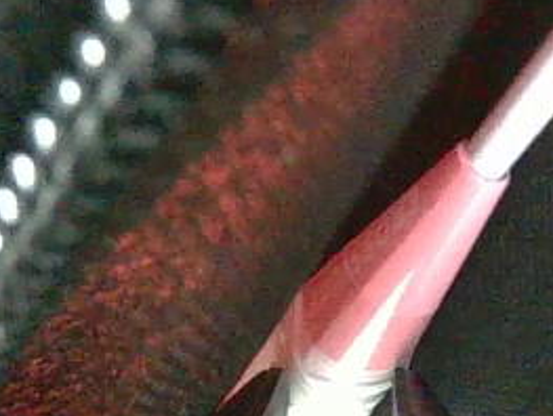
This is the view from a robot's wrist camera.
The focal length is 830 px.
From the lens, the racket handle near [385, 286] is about 0.13 m away.
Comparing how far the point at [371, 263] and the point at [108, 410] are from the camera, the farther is the point at [371, 263].
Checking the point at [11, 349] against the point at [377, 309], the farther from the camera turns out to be the point at [377, 309].
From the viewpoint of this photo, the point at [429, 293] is 0.13 m away.
